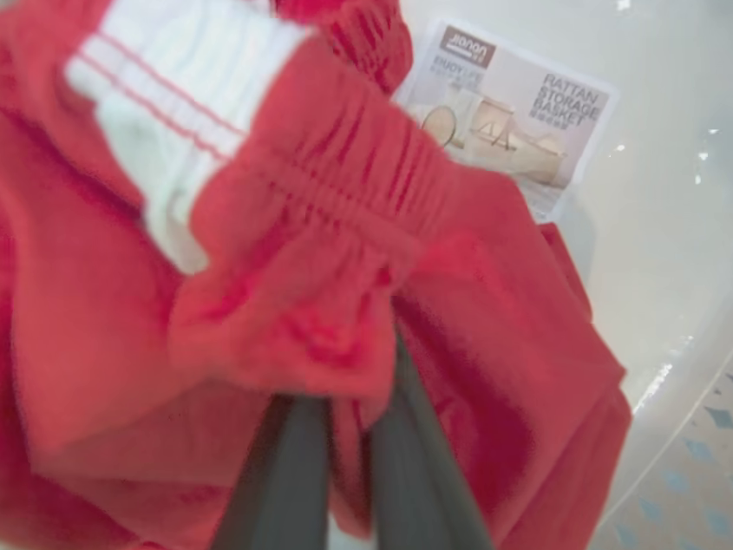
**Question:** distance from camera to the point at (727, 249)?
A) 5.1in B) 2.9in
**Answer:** A

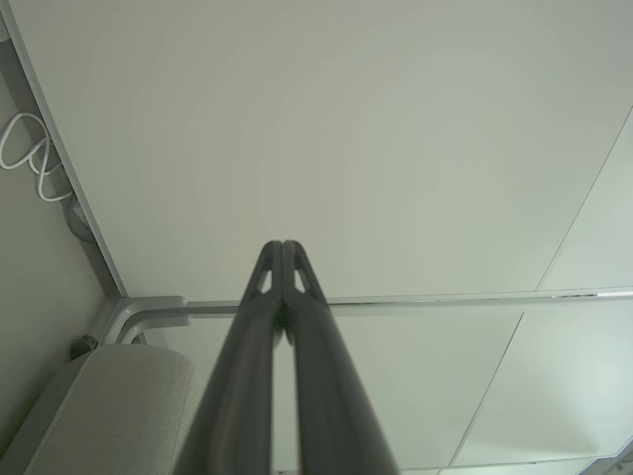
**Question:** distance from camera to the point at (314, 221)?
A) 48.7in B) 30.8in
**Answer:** B

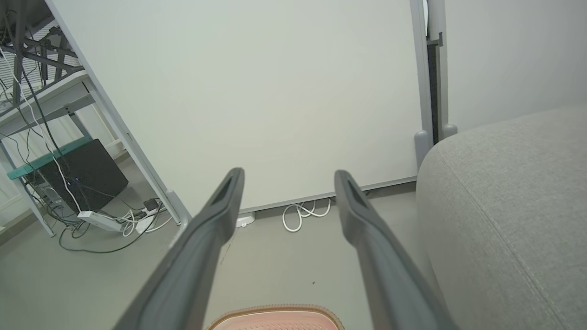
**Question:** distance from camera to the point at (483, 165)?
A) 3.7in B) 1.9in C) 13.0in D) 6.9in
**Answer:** C

